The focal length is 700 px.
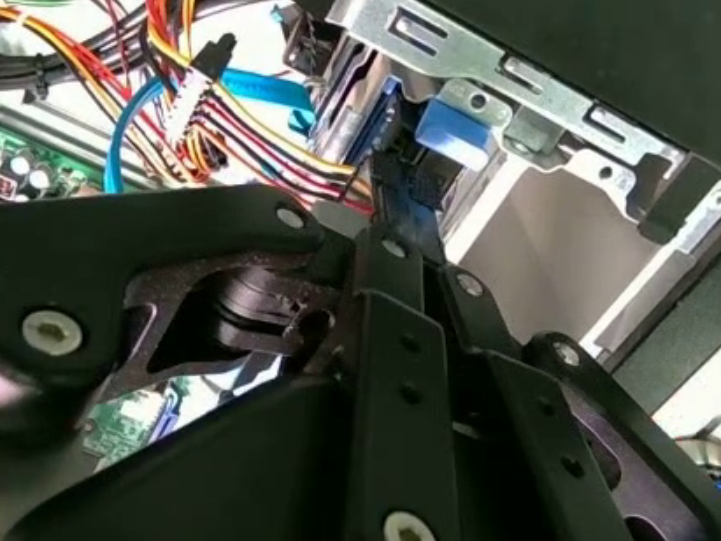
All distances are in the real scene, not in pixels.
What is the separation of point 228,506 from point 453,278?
0.07 meters

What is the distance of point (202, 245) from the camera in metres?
0.10

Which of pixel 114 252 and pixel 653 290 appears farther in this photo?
pixel 653 290

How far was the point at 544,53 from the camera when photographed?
135 mm

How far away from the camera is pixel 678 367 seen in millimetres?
177

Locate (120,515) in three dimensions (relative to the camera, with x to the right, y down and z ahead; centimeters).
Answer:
(-2.1, 2.2, 6.2)

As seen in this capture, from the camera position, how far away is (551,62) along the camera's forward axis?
13.6cm

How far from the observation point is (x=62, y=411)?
69 millimetres

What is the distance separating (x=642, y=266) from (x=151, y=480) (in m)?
0.14

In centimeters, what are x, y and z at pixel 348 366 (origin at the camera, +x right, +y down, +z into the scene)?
(-0.2, 1.2, 8.9)

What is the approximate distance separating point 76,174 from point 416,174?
0.21m

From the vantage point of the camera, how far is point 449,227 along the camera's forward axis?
182 millimetres

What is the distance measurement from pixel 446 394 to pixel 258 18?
0.25 meters

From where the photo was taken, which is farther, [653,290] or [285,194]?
[653,290]

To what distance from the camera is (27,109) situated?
30.9 cm

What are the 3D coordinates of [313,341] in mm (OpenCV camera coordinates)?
(-8, 12, 116)

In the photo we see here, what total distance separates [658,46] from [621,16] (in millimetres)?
10

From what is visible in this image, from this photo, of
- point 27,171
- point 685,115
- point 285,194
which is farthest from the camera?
point 27,171

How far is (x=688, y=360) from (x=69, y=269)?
0.15 meters

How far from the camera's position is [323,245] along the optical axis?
120 mm

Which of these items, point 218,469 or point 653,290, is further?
point 653,290

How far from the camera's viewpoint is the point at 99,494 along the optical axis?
0.206 feet

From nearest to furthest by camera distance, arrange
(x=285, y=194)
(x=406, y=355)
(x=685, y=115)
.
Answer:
(x=406, y=355) → (x=285, y=194) → (x=685, y=115)
